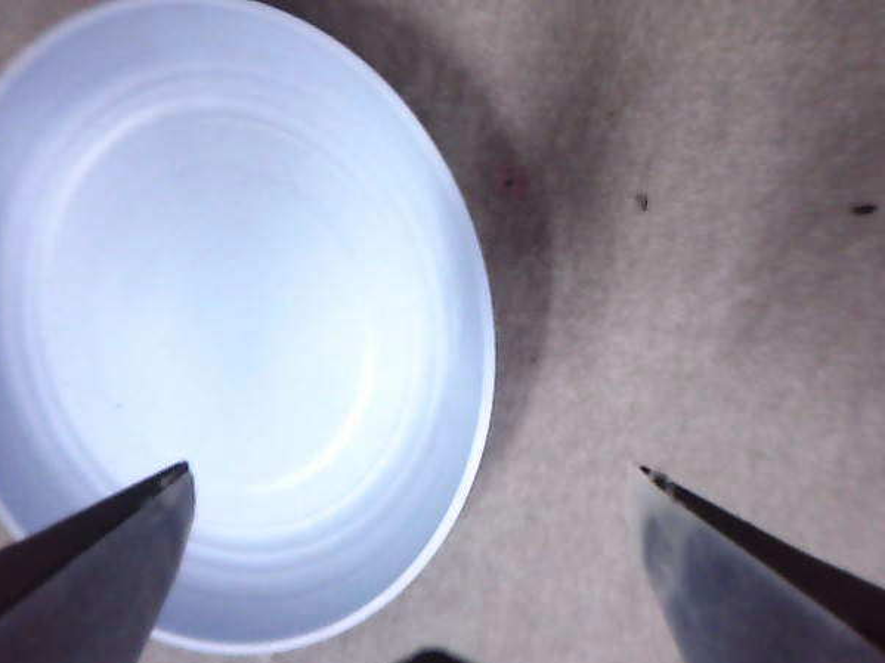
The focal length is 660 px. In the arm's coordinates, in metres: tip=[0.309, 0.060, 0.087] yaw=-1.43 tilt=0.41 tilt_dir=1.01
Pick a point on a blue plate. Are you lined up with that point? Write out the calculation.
Blue plate: at (220, 310)
Spot straight below the gripper: (490, 419)
Gap right in the image ≈ -0.096 m
Gap up in the image ≈ 0.029 m
Image right, in the arm's axes = (cos(yaw), sin(yaw)) = (cos(-1.43), sin(-1.43)) = (0.140, -0.990)
Image up, in the arm's axes = (-sin(yaw), cos(yaw)) = (0.990, 0.140)
Move = gap right × image right + gap up × image up = -0.096 × (0.140, -0.990) + 0.029 × (0.990, 0.140) = (0.015, 0.099) m
New position = tip + move = (0.309, 0.060) + (0.015, 0.099) = (0.324, 0.159) m
Distance to move = √(0.015² + 0.099²) = 0.100 m
Lined up (within 0.02 m)? 0.100 ≥ 0.02, so no
